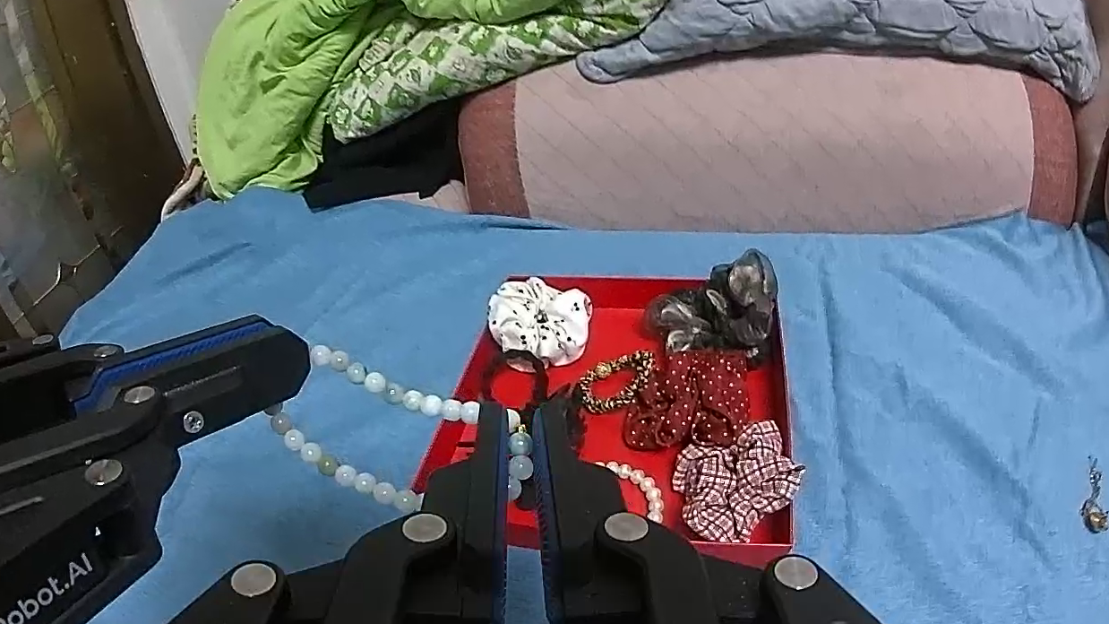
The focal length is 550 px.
Should a centred tool travel away from or towards the right side of the frame to grab the tray at pixel x=781, y=374?
Towards
The tray at pixel x=781, y=374 would end up on which side, left or right, if the picture were turned through 360°?
Right
